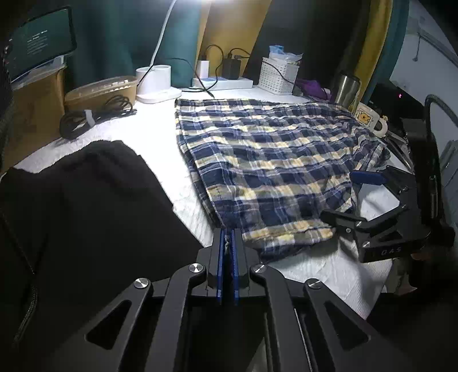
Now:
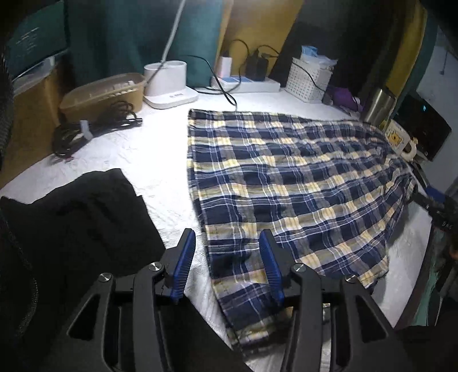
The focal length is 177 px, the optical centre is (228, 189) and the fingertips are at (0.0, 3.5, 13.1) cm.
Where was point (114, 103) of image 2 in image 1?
[112, 97]
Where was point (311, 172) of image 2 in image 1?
[279, 135]
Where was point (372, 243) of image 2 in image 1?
[338, 188]
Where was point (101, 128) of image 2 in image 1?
[102, 117]
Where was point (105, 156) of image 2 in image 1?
[107, 136]
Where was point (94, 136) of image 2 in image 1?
[96, 123]
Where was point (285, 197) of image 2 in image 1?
[258, 148]
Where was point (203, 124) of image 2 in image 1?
[187, 109]
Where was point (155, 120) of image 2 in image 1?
[147, 110]
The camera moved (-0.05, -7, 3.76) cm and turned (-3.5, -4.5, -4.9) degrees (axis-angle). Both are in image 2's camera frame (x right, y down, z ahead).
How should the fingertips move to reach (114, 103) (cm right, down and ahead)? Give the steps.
Match in image 1: (112, 97)
Lens distortion: too large to triangulate
Depth ≈ 21.3 cm
Right of the camera ≈ -18.1 cm
Down from the camera ≈ -13.8 cm
From the fingertips = (right, down, depth) - fingertips = (-18.1, -13.8, 21.3) - (0.0, 3.5, 13.1) = (-18.1, -17.3, 8.2) cm
Is that point where the fingertips would close? no
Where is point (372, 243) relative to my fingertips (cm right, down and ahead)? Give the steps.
Match in image 1: (338, 188)
Lens distortion: too large to triangulate
Depth ≈ 14.5 cm
Right of the camera ≈ 16.6 cm
Down from the camera ≈ 6.2 cm
From the fingertips = (right, down, depth) - fingertips = (16.6, 6.2, 14.5) - (0.0, 3.5, 13.1) = (16.6, 2.7, 1.4) cm
Is that point where the fingertips would close? no
